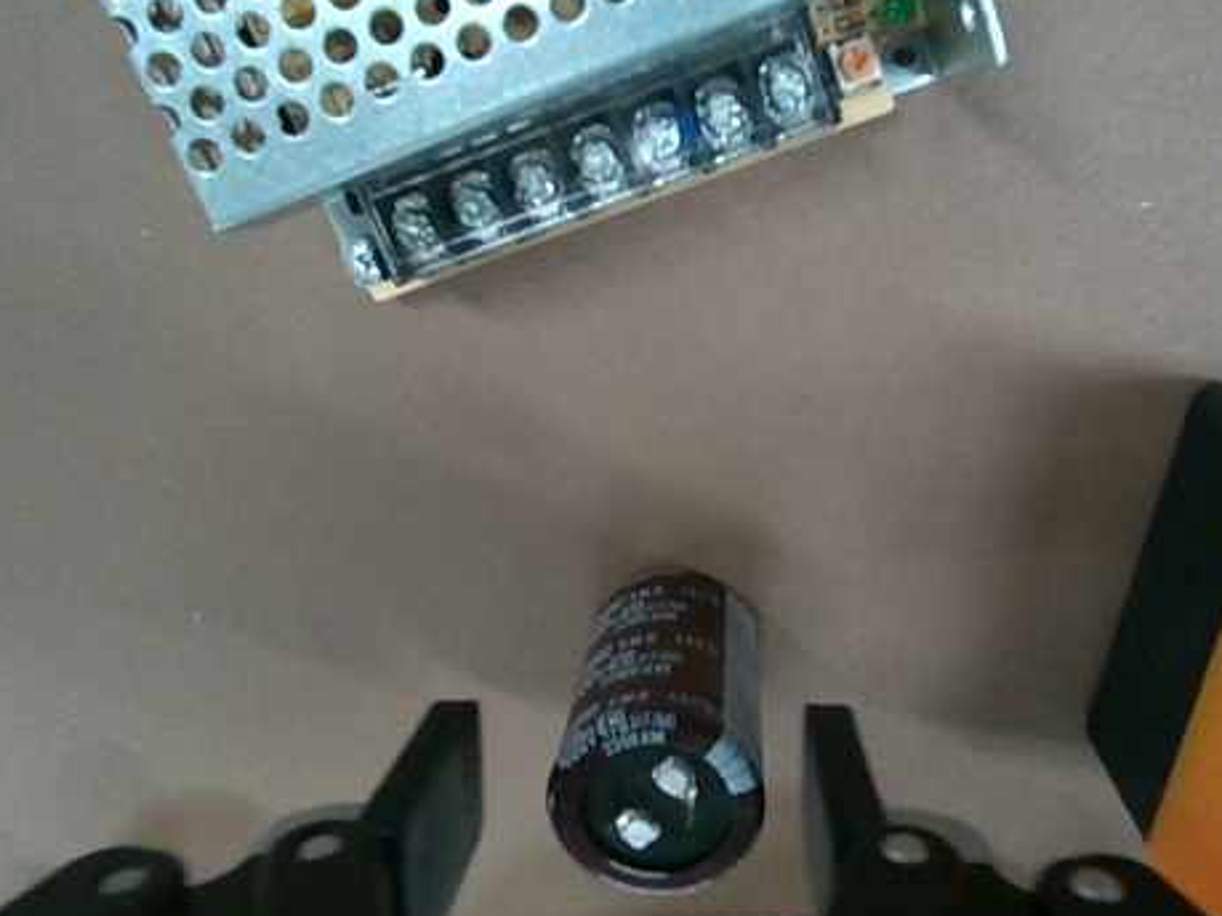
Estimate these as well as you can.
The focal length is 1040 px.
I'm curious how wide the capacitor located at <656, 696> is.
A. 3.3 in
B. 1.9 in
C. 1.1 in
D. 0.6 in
C
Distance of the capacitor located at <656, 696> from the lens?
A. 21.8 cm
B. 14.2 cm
B
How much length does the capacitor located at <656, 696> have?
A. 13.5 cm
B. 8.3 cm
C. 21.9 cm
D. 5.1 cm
D
